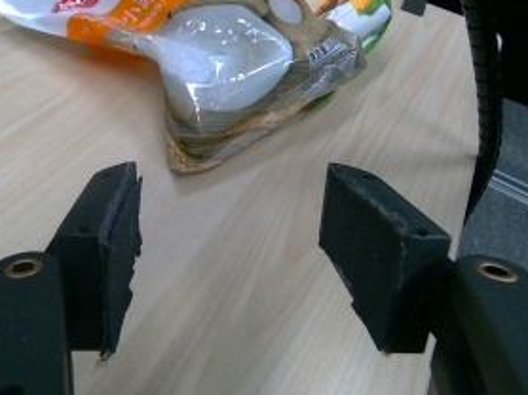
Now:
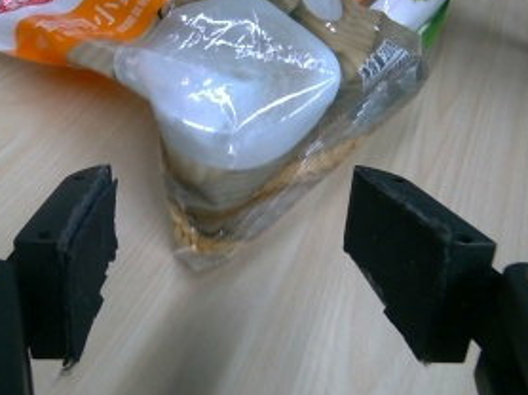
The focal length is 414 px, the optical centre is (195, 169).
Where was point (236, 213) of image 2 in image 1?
[214, 144]
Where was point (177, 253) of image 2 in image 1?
[171, 168]
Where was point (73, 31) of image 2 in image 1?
[107, 22]
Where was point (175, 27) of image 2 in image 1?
[180, 24]
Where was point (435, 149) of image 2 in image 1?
[374, 123]
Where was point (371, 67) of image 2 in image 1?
[316, 53]
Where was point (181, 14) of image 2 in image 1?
[184, 15]
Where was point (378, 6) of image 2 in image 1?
[330, 17]
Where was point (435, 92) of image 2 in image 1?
[381, 86]
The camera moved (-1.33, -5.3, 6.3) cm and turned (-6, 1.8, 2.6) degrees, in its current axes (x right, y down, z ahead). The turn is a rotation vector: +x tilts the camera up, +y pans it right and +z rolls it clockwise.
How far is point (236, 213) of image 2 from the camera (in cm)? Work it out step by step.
In image 1: (214, 144)
Lens distortion: small
Without the rotation = (214, 144) rotated by (6, -1.8, -2.6) degrees = (199, 100)
Disparity in y = 100 - 213 = -113 px
Pixels from centre = 100 - 169 = -69 px
Depth = (focal length * move down - pixels from centre * move ahead) / disparity = (414 * (-5.3) - (-69) * 6.3) / (-113) = (-2194.2 - (-434.7)) / (-113) = -1759.5 / (-113) = 15.6 cm
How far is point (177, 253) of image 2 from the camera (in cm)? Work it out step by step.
In image 1: (171, 168)
Lens distortion: small
Without the rotation = (171, 168) rotated by (6, -1.8, -2.6) degrees = (157, 126)
Disparity in y = 126 - 253 = -127 px
Pixels from centre = 126 - 169 = -43 px
Depth = (focal length * move down - pixels from centre * move ahead) / disparity = (414 * (-5.3) - (-43) * 6.3) / (-127) = (-2194.2 - (-270.9)) / (-127) = -1923.3 / (-127) = 15.1 cm
